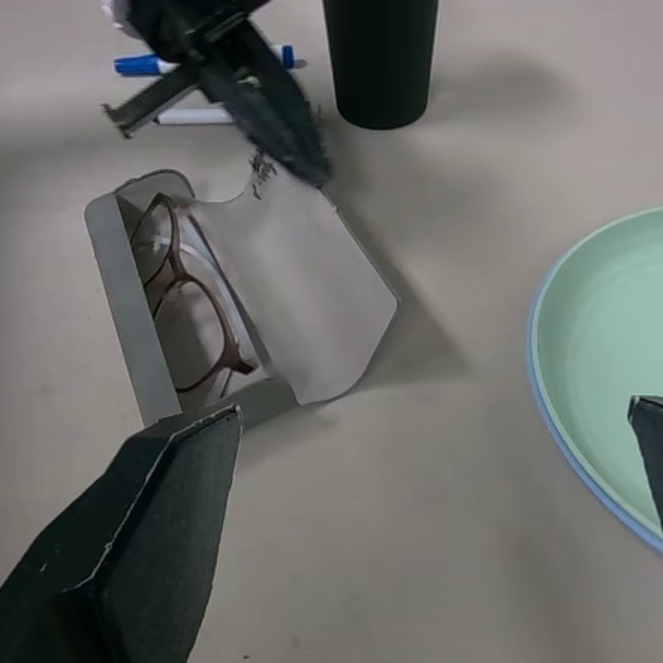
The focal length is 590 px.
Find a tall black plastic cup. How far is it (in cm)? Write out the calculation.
Location: (380, 38)
Edges: (332, 64), (430, 64)
Apparent span = 430 - 332 = 98 px
True span ≈ 6.0 cm
Distance from the camera = focal length * true span / apparent span = 590 * 6.0 / 98 = 36.1 cm
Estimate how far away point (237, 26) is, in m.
0.265
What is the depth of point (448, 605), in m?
0.212
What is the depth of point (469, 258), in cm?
31.5
